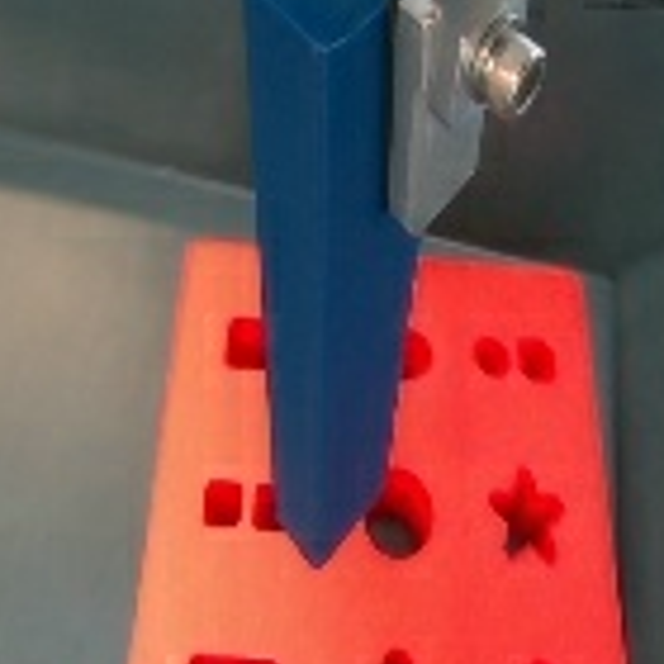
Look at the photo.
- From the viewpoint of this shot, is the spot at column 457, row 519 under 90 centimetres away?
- yes
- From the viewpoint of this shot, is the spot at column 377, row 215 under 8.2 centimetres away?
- no
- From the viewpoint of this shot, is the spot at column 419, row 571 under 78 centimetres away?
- yes
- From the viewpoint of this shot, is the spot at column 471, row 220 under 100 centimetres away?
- yes
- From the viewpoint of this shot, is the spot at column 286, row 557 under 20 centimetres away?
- no
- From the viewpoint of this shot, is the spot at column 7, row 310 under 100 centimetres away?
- yes
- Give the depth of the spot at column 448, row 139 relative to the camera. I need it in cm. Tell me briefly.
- Looking through the camera, the spot at column 448, row 139 is about 13.1 centimetres away.
